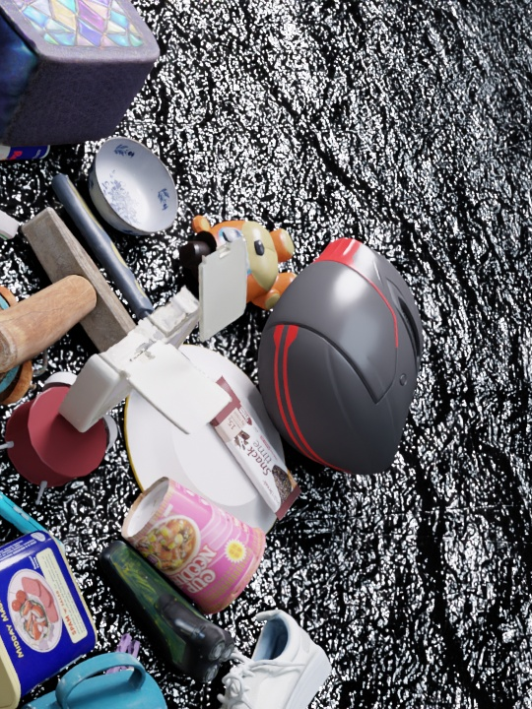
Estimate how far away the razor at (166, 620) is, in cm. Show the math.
Edge pixels: (98, 560), (220, 668)
Physical size parallel to the image plane ≈ 14.8 cm
Size in pixels = √((220 - 98)² + (668 - 560)²) = 163 px
Focal length ≈ 900 px
Depth = focal length · physical size / size in pixels = 900 · 14.8 / 163 = 81.7 cm
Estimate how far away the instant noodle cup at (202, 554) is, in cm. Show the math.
Edge pixels: (128, 512), (250, 581)
Physical size parallel to the image plane ≈ 13.2 cm
Size in pixels = √((250 - 128)² + (581 - 512)²) = 140 px
Depth = focal length · physical size / size in pixels = 900 · 13.2 / 140 = 84.9 cm
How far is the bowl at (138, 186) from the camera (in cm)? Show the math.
Edge pixels: (132, 139), (132, 235)
Physical size parallel to the image plane ≈ 10.4 cm
Size in pixels = 235 - 139 = 96 px
Depth = focal length · physical size / size in pixels = 900 · 10.4 / 96 = 97.5 cm
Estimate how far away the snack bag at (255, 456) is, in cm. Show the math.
Edge pixels: (216, 381), (296, 498)
Physical size parallel to the image plane ≈ 15.3 cm
Size in pixels = √((296 - 216)² + (498 - 381)²) = 142 px
Depth = focal length · physical size / size in pixels = 900 · 15.3 / 142 = 97.0 cm
